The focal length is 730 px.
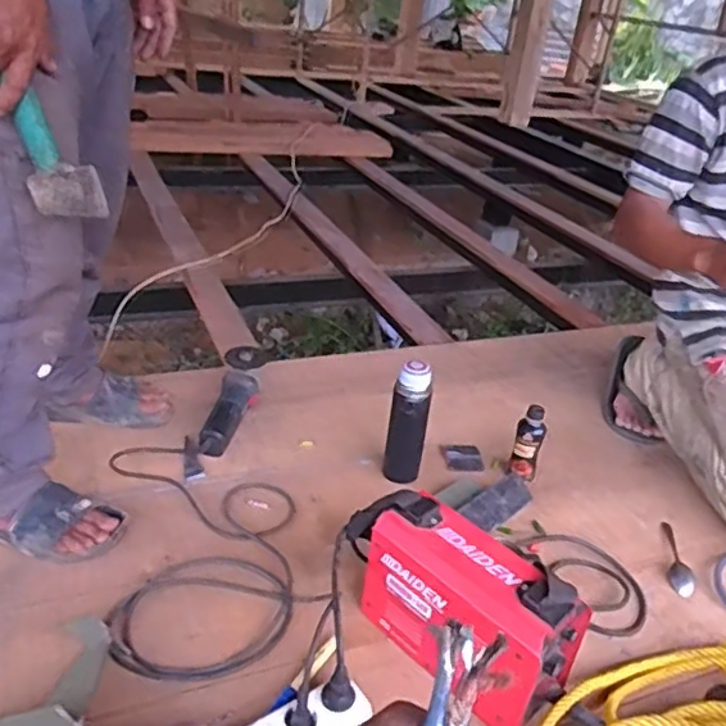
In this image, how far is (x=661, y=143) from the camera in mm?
1230

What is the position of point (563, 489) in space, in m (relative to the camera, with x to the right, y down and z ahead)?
(0.364, 0.229, 1.319)

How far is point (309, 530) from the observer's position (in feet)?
3.831

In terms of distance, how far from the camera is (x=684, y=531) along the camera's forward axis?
1.242m

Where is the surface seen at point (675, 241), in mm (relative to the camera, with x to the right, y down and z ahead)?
(551, -214, 1283)

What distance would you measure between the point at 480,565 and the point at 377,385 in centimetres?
70.3

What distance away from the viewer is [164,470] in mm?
1237

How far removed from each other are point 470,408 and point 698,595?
54.1 cm

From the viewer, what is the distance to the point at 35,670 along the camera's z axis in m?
0.867

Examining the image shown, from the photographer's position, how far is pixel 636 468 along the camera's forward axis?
1399 millimetres

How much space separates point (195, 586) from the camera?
1036 millimetres

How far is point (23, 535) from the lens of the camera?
1.056 metres

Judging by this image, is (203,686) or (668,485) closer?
(203,686)

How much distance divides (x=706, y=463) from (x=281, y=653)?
0.796 m

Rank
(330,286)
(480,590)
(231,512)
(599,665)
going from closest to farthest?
(480,590)
(599,665)
(231,512)
(330,286)

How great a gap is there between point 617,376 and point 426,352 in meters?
0.413

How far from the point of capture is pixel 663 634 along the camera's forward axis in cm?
105.1

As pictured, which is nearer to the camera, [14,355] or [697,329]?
[14,355]

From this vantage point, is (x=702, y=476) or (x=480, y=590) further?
(x=702, y=476)

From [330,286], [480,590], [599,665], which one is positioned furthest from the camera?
[330,286]

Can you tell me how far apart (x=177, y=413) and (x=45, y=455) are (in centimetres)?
34.5

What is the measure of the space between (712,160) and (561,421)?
577 mm

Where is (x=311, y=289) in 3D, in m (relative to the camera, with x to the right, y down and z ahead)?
(-0.165, -0.234, 2.310)
